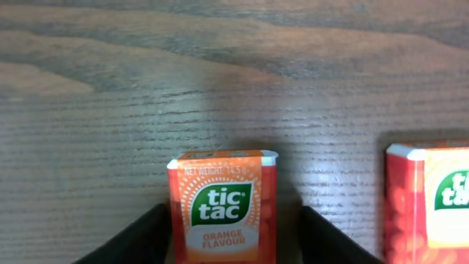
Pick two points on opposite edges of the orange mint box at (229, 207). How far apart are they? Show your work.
Actual size ≈ 3.5 cm
Edges: (171, 207), (275, 207)
Apparent size = 275 - 171 = 104 px
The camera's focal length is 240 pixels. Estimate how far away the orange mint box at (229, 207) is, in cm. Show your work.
Depth = focal length · actual size / apparent size = 240 · 3.5 / 104 = 8.1 cm
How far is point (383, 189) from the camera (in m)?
0.094
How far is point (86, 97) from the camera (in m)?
0.093
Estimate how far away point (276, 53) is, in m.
0.091
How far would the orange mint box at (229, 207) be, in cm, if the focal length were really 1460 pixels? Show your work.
Depth = focal length · actual size / apparent size = 1460 · 3.5 / 104 = 49.1 cm
